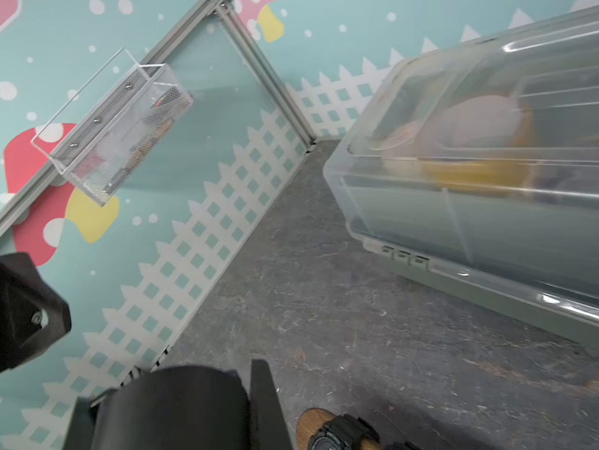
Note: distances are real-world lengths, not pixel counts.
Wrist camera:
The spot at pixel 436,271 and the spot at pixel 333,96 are 0.539 m apart.
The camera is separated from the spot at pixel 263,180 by 0.888 m.
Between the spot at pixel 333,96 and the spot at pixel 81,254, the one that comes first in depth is the spot at pixel 81,254.
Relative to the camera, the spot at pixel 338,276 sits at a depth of 0.572 m.
